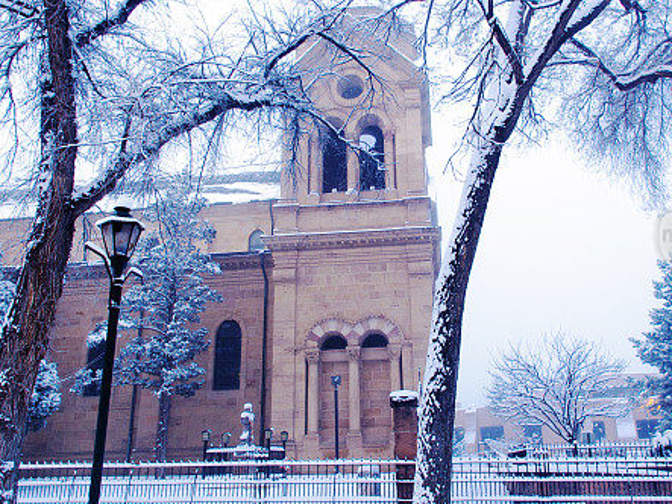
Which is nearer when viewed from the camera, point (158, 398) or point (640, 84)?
point (640, 84)

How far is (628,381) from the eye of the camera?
171 feet

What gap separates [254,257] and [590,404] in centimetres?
4244

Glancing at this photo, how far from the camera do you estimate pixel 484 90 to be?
11.6m

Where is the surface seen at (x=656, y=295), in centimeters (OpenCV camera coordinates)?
(1359, 183, 2465)

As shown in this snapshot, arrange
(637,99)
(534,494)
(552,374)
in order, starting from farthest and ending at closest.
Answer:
(552,374), (637,99), (534,494)

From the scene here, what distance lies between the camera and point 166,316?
23892mm

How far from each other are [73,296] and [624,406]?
3836 centimetres

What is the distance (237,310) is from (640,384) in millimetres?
18662

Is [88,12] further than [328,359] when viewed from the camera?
No

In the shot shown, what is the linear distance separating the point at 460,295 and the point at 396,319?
37.9ft

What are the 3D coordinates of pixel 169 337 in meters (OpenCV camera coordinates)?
(-6.13, 3.17, 23.31)

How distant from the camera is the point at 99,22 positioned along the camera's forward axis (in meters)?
10.3

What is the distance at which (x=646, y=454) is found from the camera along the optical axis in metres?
11.7

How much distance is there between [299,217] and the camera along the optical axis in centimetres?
2269

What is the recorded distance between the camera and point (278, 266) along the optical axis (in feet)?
72.9

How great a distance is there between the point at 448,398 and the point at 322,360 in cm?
1232

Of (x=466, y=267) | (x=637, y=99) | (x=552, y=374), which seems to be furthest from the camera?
(x=552, y=374)

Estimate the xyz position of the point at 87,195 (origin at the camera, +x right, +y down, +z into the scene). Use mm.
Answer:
(-3790, -886, 9682)

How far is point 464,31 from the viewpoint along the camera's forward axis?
12818mm

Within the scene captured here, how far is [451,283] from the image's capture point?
9.35m

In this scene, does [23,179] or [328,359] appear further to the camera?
[328,359]

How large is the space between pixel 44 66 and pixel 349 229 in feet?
41.7
